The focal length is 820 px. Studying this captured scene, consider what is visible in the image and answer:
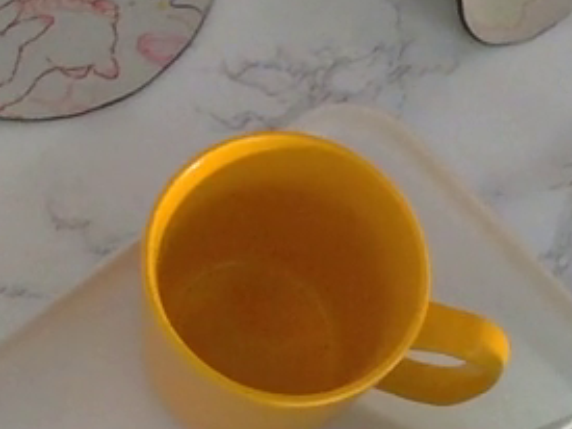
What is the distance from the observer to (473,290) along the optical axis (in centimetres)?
33.9

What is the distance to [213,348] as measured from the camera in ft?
0.994

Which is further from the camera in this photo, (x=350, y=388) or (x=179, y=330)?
(x=179, y=330)

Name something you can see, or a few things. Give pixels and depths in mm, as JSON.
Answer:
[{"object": "yellow cup", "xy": [283, 284], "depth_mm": 316}]

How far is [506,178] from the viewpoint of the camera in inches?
14.49

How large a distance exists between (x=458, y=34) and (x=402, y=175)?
87 millimetres

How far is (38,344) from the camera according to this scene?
300mm

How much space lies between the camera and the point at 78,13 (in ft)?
1.197

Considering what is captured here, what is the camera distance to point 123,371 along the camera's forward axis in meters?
0.301

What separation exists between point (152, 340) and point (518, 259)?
0.172 m

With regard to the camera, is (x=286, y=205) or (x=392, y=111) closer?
(x=286, y=205)

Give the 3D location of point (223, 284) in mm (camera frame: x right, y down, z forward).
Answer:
(-24, 27, 313)

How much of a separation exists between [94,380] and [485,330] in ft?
0.474

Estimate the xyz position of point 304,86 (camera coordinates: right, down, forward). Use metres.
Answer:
(0.008, -0.057, 0.370)

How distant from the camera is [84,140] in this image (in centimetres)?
34.1

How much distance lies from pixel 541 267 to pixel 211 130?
15.2 centimetres

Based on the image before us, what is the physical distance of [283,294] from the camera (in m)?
0.315
